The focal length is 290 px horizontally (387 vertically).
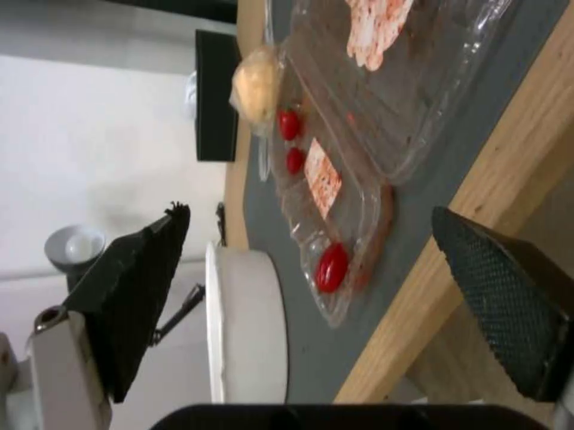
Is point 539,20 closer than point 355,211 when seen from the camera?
Yes

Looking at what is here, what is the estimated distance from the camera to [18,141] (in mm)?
694

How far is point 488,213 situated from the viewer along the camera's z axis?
0.143 meters

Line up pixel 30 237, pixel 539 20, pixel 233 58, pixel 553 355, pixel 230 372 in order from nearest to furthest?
pixel 553 355, pixel 539 20, pixel 230 372, pixel 233 58, pixel 30 237

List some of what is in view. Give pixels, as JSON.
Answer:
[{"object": "tray", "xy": [359, 149]}]

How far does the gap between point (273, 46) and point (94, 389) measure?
0.373m

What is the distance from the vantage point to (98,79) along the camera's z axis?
67.4cm

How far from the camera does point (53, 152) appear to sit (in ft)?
2.399

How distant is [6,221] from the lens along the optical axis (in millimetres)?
798

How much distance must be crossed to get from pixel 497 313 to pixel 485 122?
85 millimetres

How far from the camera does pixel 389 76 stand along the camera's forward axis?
0.196 m

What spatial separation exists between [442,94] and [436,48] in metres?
0.021

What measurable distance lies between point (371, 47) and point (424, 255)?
114 millimetres

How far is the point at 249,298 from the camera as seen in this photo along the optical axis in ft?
1.225

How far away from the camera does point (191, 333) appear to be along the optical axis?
1263 millimetres

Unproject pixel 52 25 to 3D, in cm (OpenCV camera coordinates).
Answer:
(-57.1, -34.0, 69.7)

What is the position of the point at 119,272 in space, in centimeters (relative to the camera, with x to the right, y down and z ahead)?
(-4.8, 1.3, 8.2)

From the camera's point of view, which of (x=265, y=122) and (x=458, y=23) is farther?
(x=265, y=122)
